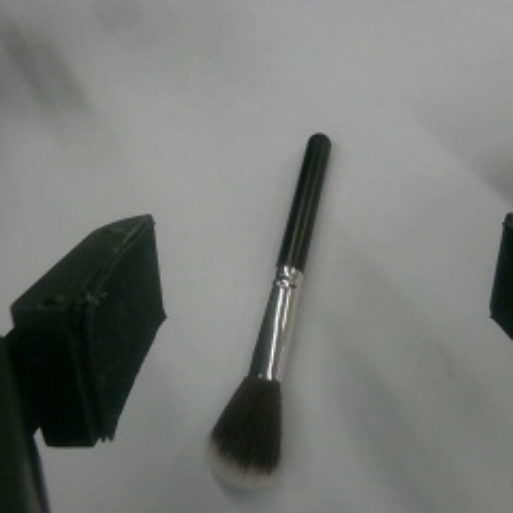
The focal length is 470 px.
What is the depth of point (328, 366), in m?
0.178
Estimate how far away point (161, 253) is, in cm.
21.3
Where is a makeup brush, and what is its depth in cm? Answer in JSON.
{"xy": [246, 432], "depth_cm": 15.7}
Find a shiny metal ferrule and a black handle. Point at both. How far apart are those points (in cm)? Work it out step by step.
Shiny metal ferrule: at (274, 336), depth ≈ 17.9 cm
Black handle: at (300, 229), depth ≈ 20.0 cm
Gap in the image plane ≈ 4.4 cm
Depth gap = 20.0 - 17.9 = 2.1 cm
Distance = √(gap in the image plane² + depth gap²) = √(4.4² + 2.1²) = 4.9 cm
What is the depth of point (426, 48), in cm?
25.7
